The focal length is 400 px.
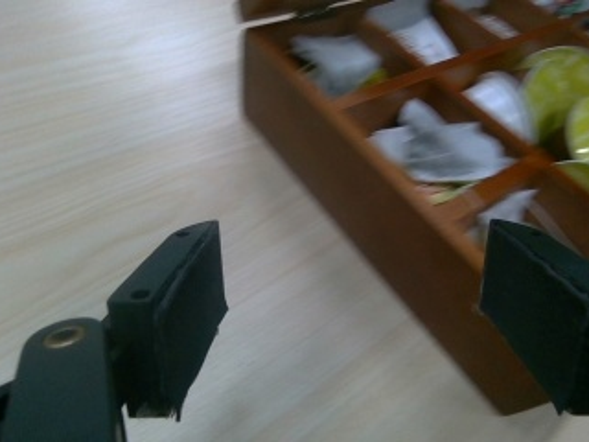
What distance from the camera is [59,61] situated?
24.1cm

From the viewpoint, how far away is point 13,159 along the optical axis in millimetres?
197

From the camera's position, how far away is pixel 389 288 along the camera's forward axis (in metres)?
0.178

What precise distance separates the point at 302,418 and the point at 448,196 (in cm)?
10.0

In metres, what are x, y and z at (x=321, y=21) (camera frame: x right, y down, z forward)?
(0.014, -0.104, 0.207)

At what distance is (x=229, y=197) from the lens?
199 mm

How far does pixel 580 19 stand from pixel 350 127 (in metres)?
0.206

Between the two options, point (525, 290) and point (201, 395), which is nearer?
point (525, 290)

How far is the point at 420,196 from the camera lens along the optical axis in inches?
5.58

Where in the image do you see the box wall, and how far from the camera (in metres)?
(367, 212), 0.167 metres

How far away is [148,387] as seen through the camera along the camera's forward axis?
70 mm

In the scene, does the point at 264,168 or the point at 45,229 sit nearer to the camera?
the point at 45,229

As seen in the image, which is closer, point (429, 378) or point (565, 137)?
point (429, 378)

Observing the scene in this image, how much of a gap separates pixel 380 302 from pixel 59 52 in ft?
0.773

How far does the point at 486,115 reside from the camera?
6.83 inches

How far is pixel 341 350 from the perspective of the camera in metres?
0.162

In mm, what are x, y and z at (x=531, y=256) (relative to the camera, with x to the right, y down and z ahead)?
(43, 6, 70)

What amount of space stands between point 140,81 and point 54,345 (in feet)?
0.683
